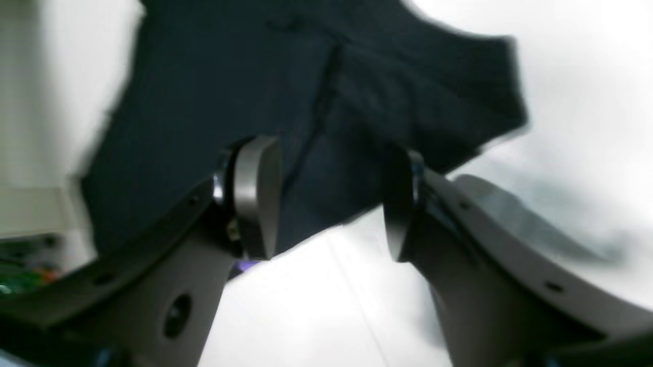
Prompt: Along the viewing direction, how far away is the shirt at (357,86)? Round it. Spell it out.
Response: twenty-two centimetres

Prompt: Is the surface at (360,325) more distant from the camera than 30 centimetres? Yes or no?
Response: no

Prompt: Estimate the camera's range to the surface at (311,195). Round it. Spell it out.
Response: twenty-four centimetres

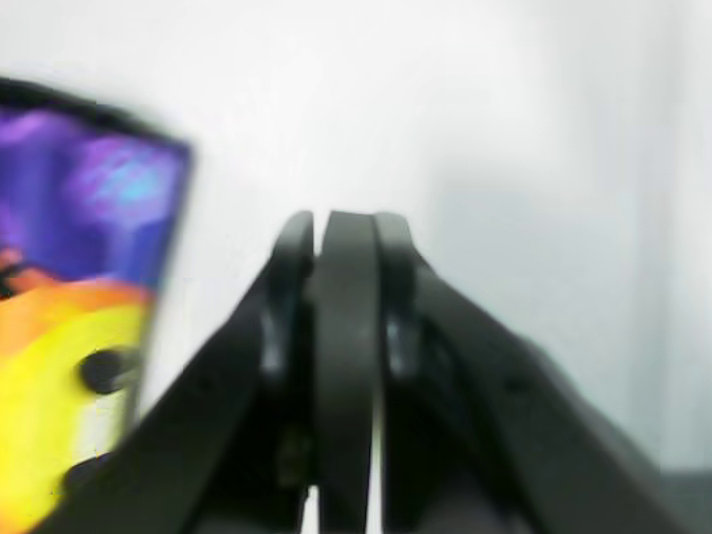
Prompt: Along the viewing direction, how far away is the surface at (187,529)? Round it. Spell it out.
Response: six centimetres

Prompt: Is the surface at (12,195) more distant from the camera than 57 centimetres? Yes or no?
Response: no

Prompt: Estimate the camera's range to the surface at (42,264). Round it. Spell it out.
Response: twenty-six centimetres

